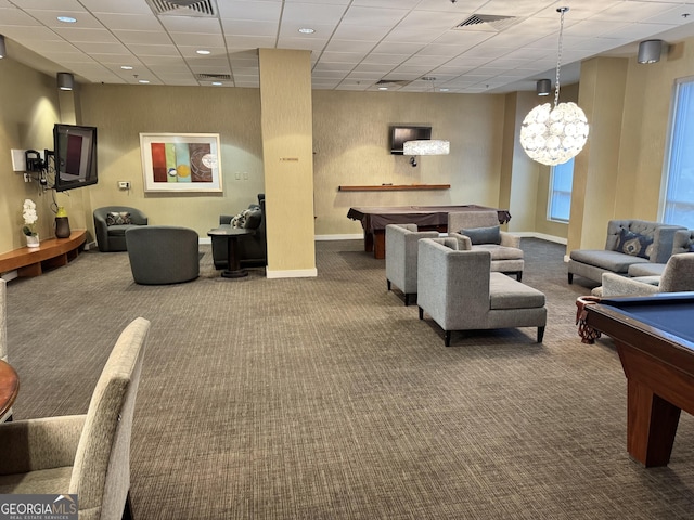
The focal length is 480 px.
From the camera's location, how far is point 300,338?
4.37m

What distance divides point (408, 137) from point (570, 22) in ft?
17.2

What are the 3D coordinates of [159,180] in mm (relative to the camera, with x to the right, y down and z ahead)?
(-3773, -1608, 9586)

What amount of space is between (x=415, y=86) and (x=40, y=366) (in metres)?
8.02

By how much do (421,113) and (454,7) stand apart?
584 centimetres

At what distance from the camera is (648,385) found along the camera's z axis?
2.35 metres

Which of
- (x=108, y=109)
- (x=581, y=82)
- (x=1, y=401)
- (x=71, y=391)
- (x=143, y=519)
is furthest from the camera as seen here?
(x=108, y=109)

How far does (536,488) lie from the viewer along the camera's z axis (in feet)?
7.57

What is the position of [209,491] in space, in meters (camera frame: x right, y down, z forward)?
(-0.66, 1.12, 2.30)

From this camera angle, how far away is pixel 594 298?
3039 mm

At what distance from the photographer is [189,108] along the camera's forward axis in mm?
9477

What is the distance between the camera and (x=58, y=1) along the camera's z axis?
4371 millimetres

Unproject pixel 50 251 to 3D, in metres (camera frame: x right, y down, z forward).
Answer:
(-4.44, -0.12, 7.11)

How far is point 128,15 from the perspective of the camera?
479cm

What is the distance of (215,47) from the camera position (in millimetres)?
6137

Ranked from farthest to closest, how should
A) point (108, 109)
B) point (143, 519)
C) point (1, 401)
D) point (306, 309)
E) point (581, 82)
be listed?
point (108, 109) → point (581, 82) → point (306, 309) → point (143, 519) → point (1, 401)

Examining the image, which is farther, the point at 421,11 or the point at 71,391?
the point at 421,11

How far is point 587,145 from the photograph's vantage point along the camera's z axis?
7.35 m

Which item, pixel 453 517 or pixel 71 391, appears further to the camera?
pixel 71 391

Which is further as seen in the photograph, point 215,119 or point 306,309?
point 215,119

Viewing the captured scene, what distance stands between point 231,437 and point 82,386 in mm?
1389

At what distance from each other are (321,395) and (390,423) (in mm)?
570

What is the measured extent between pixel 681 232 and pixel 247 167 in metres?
7.56
